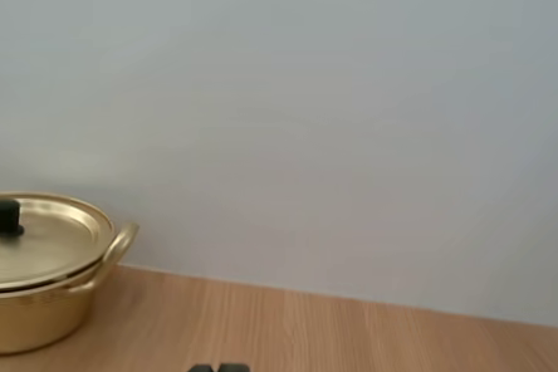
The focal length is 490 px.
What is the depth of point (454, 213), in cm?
47.9
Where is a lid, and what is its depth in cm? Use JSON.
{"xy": [1, 241], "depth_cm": 37.7}
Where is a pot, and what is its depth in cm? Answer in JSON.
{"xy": [4, 269], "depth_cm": 34.9}
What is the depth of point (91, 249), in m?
0.391
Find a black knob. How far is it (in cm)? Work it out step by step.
Position in the image: (4, 210)
Edges: (5, 199), (5, 238)
Size in the image = 238 - 199 = 39 px
Actual size: about 3.1 cm
Distance = focal length * actual size / size in the image = 490 * 3.1 / 39 = 38.9 cm
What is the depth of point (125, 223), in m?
0.500
